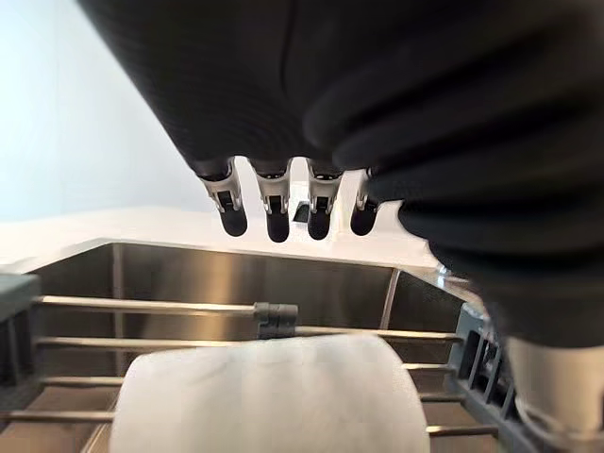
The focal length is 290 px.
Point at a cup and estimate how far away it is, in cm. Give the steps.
Pixel: (275, 395)
Edge pixels: (121, 393), (417, 393)
Apparent size = 417 - 121 = 296 px
True size ≈ 8.3 cm
Depth = focal length × true size / apparent size = 290 × 8.3 / 296 = 8.1 cm
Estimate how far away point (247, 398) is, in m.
0.08
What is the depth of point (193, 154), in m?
0.09
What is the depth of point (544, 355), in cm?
6.5
